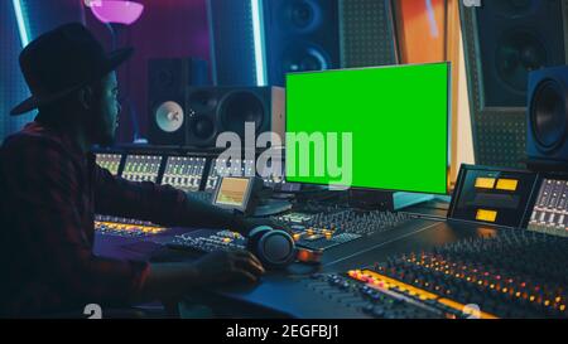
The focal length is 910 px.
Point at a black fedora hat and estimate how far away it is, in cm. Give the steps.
Location: (63, 64)
Opposite edges: (10, 111), (131, 48)
Size in pixels = √((131 − 10)² + (111 − 48)²) = 136 px
Actual size ≈ 35.6 cm
Distance = focal length × actual size / size in pixels = 910 × 35.6 / 136 = 238.2 cm
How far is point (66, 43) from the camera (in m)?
2.364
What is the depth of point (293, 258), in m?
2.381
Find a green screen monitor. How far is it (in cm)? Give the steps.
Location: (370, 127)
Opposite edges: (287, 129), (447, 127)
Size in pixels = √((447 − 287)² + (129 − 127)²) = 160 px
Actual size ≈ 52.7 cm
Distance = focal length × actual size / size in pixels = 910 × 52.7 / 160 = 299.7 cm
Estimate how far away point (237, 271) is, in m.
2.254
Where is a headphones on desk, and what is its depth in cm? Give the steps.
Location: (272, 246)
Opposite edges: (249, 233), (294, 260)
Size in pixels = √((294 − 249)² + (260 − 233)²) = 52 px
Actual size ≈ 13.7 cm
Distance = focal length × actual size / size in pixels = 910 × 13.7 / 52 = 239.8 cm
